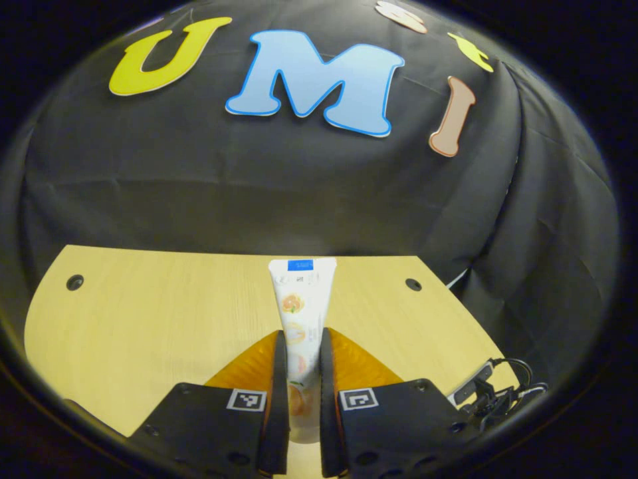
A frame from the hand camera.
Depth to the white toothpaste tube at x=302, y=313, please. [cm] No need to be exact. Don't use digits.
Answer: twelve centimetres
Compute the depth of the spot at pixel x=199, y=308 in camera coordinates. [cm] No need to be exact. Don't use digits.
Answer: thirty-three centimetres
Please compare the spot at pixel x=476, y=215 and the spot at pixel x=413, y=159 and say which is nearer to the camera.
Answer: the spot at pixel x=413, y=159
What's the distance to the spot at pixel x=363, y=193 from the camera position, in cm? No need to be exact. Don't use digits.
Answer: fifty-six centimetres
